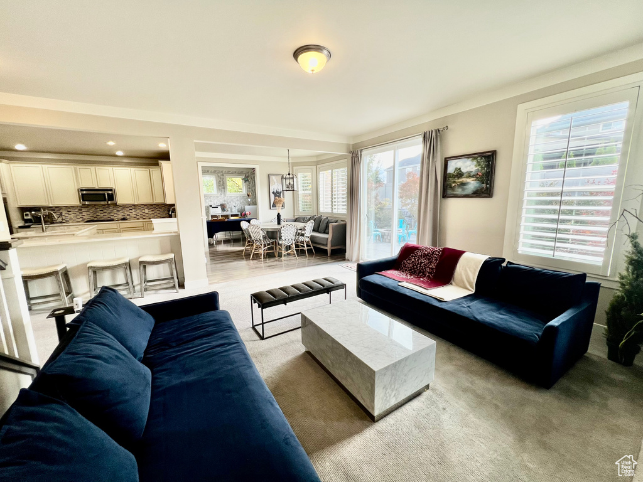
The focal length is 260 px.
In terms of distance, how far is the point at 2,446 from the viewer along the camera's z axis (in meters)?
0.68

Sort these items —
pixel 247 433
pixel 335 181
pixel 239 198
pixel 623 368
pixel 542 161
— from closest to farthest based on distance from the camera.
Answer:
pixel 247 433
pixel 623 368
pixel 542 161
pixel 335 181
pixel 239 198

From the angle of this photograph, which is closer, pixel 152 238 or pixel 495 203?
pixel 495 203

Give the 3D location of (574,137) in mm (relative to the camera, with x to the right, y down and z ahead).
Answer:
(2552, -1040, 2631)

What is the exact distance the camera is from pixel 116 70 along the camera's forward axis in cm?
248

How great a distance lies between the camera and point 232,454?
1012mm

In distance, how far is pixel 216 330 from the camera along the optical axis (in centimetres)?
198

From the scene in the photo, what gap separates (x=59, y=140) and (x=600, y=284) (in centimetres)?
749

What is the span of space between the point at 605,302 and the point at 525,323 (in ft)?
4.12

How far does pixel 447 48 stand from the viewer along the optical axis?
7.32 feet

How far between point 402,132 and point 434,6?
285cm

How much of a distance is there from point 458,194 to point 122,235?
5073 mm

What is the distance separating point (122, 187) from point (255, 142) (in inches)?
158

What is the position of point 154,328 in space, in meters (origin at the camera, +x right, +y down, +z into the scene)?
(-1.34, 0.70, 2.09)

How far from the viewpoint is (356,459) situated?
4.78 feet

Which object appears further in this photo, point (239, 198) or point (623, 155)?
point (239, 198)

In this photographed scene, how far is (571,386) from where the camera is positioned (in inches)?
76.7

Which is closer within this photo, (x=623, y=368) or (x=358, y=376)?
(x=358, y=376)

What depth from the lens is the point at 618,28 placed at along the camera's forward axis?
2.03 metres

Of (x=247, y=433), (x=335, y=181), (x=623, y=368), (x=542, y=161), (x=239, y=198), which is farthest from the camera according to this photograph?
(x=239, y=198)

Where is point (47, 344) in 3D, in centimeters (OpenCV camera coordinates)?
(-278, 105, 265)

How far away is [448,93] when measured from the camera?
3260 mm

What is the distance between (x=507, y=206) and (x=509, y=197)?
0.38 feet
